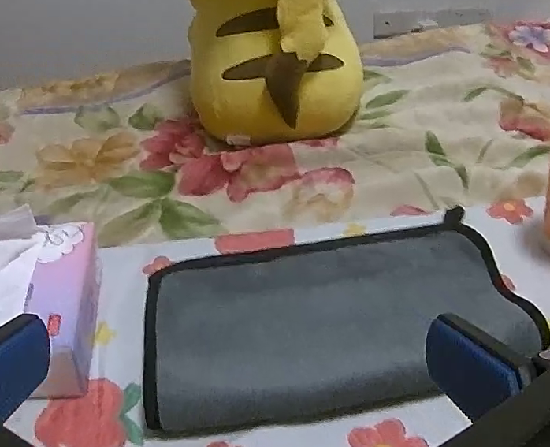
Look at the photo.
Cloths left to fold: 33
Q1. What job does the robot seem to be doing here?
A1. It seems to be folding or straightening a cloth.

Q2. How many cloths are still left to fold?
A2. 33 cloths

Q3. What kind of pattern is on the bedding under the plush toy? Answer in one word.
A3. Floral

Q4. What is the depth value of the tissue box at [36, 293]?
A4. It's roughly 42.1 cm from the lens.

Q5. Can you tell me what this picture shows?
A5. A grey cloth with black edging lies between two gripper fingers on a flowery surface, with a tissue box to the left and a yellow plush toy behind it.

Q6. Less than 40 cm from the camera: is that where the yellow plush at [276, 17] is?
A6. No.

